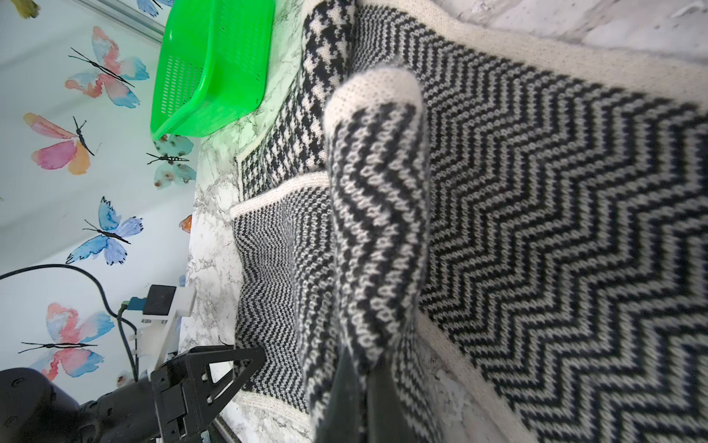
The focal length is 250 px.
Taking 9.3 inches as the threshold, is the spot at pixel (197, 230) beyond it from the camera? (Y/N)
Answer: Y
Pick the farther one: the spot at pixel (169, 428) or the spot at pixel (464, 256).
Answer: the spot at pixel (169, 428)
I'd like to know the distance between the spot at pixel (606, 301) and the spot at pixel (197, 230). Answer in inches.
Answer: 26.3 inches
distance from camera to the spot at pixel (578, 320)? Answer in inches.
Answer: 5.3 inches
